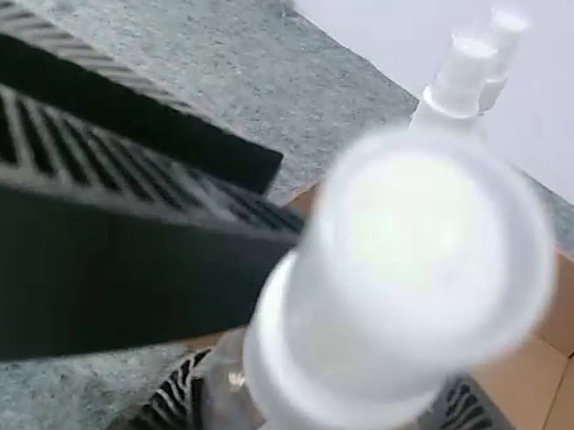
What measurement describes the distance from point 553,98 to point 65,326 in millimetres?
450

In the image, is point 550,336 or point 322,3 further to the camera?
point 322,3

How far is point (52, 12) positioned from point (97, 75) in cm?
37.7

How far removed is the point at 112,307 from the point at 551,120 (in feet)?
1.470

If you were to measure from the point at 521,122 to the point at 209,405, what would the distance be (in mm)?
424

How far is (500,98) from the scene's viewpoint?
0.464 metres

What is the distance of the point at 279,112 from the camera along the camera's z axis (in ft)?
1.378

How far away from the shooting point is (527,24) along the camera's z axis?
0.433m

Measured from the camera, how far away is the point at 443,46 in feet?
1.585

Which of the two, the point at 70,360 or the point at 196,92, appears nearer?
the point at 70,360

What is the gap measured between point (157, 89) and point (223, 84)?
323 mm

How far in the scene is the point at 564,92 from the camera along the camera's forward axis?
42.9 centimetres

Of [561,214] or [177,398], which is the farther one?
[561,214]

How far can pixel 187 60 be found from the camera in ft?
1.440

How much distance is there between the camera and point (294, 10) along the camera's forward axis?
1.870 feet

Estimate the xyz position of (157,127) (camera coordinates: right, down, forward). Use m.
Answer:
(-0.023, -0.016, 0.108)

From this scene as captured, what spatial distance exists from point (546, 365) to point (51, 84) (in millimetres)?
283

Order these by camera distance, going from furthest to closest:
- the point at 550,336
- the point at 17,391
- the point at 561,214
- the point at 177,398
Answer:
the point at 561,214, the point at 550,336, the point at 17,391, the point at 177,398

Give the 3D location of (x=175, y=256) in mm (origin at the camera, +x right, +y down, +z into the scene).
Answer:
(-13, 5, 68)

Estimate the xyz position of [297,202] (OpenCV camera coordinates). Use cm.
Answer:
(0.5, -0.6, 26.7)

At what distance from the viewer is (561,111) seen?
43.4cm

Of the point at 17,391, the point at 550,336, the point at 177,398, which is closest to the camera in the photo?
the point at 177,398

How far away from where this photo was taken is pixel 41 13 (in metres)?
0.427
